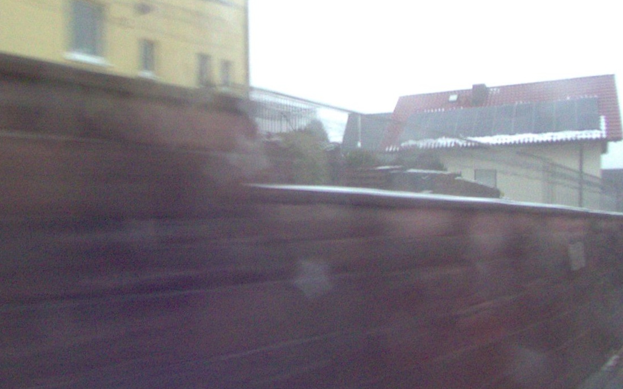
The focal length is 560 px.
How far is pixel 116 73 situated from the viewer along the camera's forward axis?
1.99 meters

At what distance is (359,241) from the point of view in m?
2.72

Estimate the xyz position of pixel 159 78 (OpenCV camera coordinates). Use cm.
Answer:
(-62, -45, 223)

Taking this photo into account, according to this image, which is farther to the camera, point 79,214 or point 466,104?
point 466,104

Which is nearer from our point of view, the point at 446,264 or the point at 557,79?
the point at 446,264

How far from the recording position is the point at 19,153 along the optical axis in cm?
156

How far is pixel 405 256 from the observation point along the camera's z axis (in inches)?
117

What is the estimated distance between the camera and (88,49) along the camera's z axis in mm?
2027

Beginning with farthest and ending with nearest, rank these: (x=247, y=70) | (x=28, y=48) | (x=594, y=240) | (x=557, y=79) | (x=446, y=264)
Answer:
(x=557, y=79) > (x=594, y=240) > (x=446, y=264) > (x=247, y=70) > (x=28, y=48)

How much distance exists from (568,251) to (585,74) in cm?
3590

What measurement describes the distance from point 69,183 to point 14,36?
55 cm

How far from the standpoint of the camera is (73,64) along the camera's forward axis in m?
1.69

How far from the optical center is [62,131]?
167 centimetres

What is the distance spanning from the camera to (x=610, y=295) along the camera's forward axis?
6356mm

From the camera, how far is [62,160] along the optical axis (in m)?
1.70

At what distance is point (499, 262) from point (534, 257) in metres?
0.64

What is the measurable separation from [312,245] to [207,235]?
0.59 m

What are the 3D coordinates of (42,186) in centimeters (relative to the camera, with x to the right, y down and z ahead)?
(-81, -3, 162)

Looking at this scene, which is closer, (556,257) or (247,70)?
(247,70)

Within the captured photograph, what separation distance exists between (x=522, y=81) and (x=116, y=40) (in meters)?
39.5

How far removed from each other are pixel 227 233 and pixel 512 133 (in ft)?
112

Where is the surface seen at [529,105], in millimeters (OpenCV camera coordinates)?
(12803, -5048, 35767)

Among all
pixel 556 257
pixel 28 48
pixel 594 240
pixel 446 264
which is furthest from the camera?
pixel 594 240
